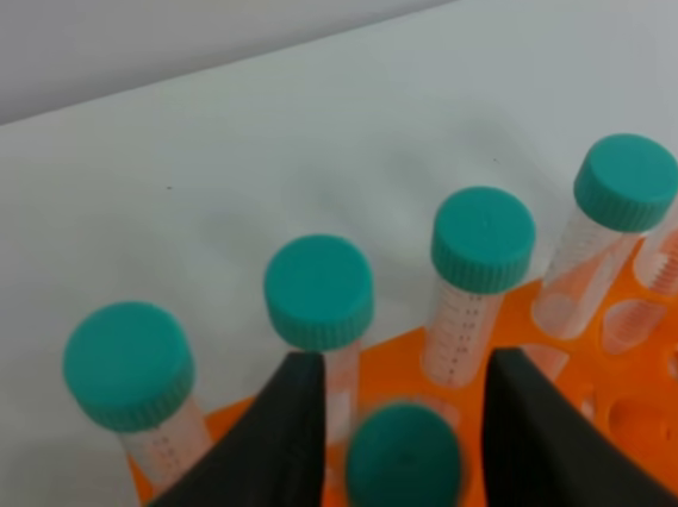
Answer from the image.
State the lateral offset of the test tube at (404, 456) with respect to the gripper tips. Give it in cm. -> left by 0.1 centimetres
